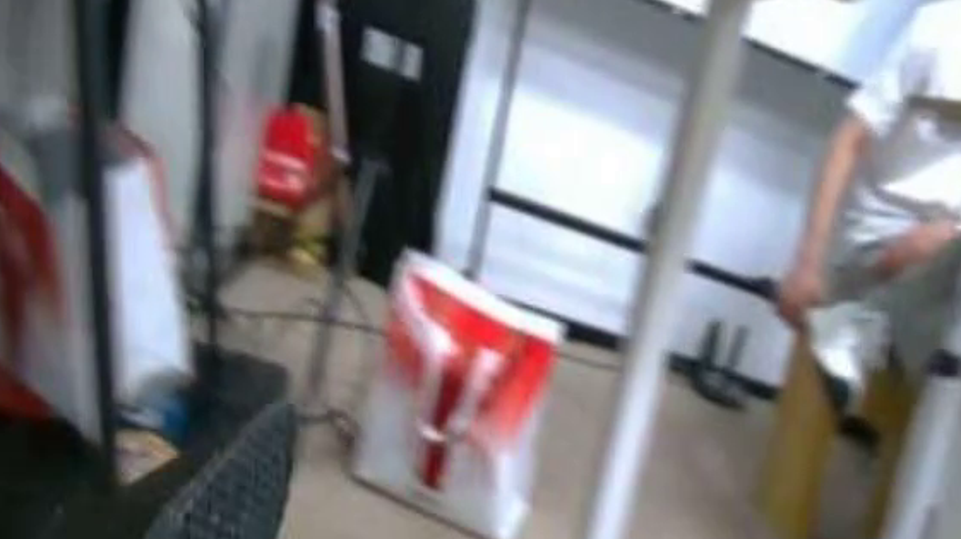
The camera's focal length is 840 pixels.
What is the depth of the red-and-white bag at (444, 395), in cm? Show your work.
Actual size ≈ 29.3 cm
Edge pixels: (375, 381), (540, 416)
Size in the image = sqrt((540 - 375)^2 + (416 - 381)^2) = 169 px
Depth = focal length * actual size / size in the image = 840 * 29.3 / 169 = 145.6 cm
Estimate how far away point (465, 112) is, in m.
2.87
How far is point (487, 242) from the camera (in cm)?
300.4
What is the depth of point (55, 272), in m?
0.96
